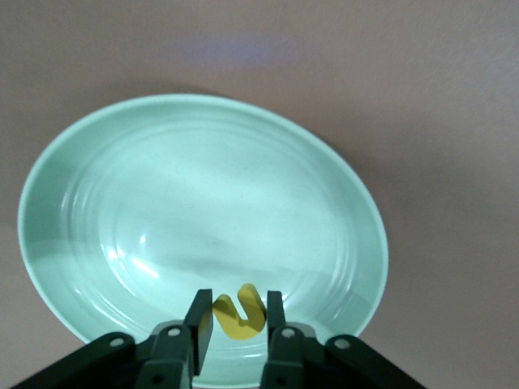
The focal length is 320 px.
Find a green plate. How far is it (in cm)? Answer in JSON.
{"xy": [163, 211], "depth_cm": 17.8}
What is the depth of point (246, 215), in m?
0.18
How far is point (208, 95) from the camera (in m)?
0.15
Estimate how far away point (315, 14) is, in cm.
13.6
